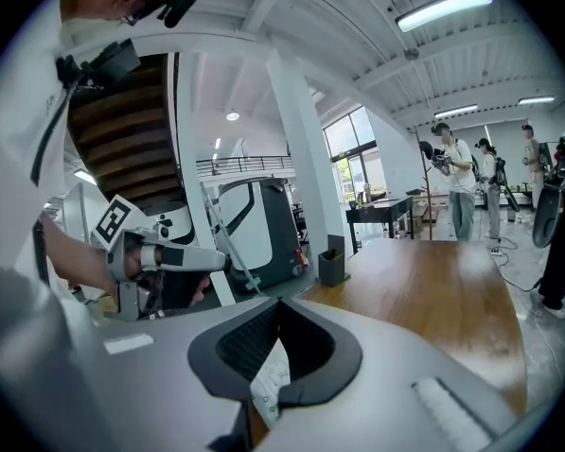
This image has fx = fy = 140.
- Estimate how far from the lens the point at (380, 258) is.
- 53.7 centimeters.
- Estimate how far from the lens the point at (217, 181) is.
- 578.7 centimeters.
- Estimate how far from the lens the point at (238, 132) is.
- 555.5 centimeters.
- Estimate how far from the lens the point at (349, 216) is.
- 145.4 centimeters.
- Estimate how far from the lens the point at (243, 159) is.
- 625.0 centimeters.
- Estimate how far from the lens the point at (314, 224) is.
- 114.4 centimeters.
